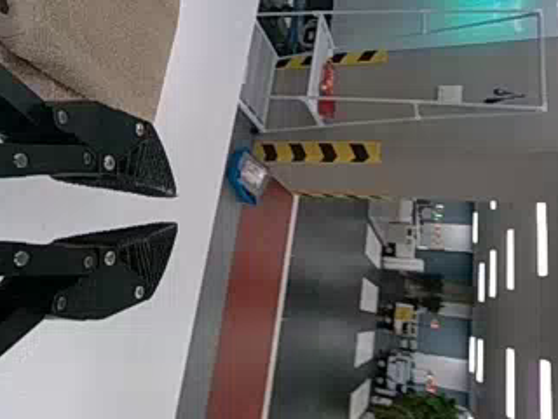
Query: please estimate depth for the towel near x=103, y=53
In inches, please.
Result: 13.3 in
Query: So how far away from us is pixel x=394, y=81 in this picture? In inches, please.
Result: 86.0 in
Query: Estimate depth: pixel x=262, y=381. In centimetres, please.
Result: 287.6 cm
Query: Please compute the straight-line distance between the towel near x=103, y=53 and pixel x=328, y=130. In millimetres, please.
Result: 1961 mm
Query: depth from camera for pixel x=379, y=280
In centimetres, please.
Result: 807.2 cm
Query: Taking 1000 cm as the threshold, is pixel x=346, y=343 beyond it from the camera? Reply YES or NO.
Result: NO
